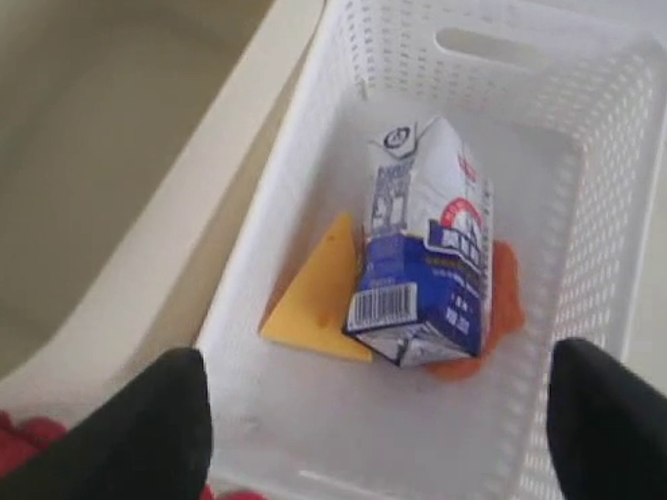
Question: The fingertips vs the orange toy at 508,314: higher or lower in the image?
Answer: lower

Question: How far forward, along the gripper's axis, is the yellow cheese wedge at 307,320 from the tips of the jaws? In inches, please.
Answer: 6.2 in

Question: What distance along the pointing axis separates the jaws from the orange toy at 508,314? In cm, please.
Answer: 16.6 cm

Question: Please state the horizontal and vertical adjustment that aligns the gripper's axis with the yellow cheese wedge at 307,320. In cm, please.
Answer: left: 2.7 cm and down: 7.5 cm

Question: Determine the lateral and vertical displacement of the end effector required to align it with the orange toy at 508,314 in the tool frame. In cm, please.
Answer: right: 6.4 cm and down: 7.8 cm

